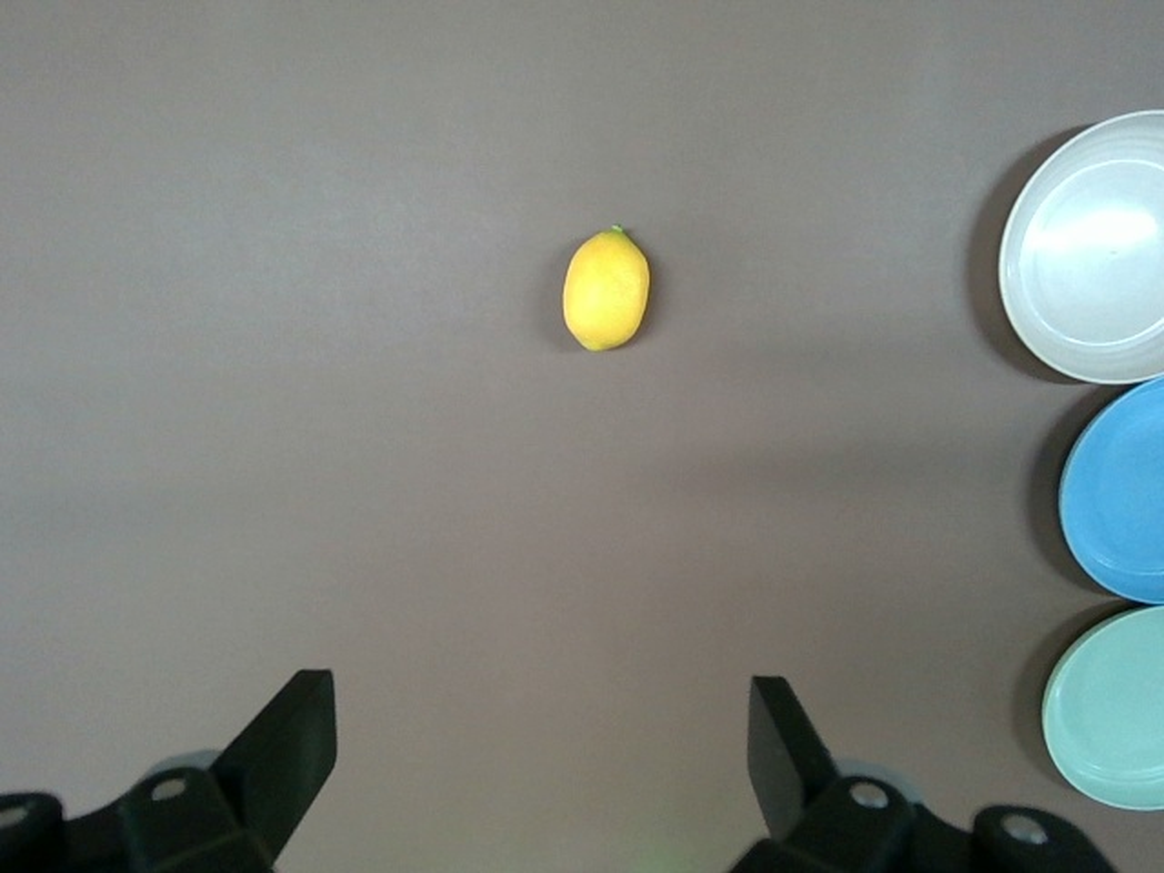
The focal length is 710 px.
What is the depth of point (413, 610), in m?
0.617
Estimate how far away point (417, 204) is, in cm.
54.8
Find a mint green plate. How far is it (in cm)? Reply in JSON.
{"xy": [1104, 690], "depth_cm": 60.7}
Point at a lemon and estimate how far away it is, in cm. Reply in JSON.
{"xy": [608, 277], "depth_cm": 50.2}
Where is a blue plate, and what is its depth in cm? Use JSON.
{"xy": [1113, 473], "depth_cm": 57.2}
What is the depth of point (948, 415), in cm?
57.4
